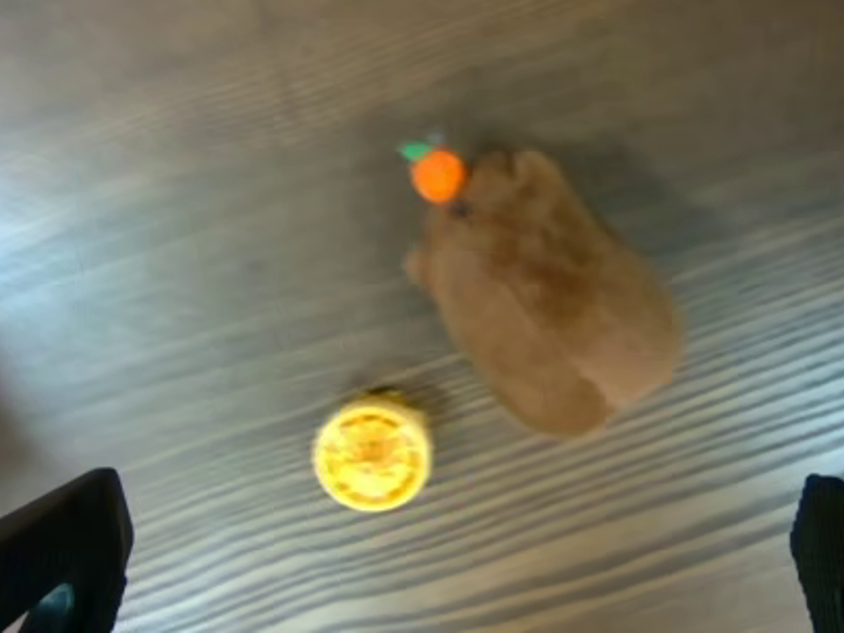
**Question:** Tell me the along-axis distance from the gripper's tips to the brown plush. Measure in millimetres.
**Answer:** Roughly 129 millimeters ahead of the tips.

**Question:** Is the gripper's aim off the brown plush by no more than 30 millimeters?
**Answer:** No

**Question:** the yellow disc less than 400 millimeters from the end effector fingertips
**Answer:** Yes

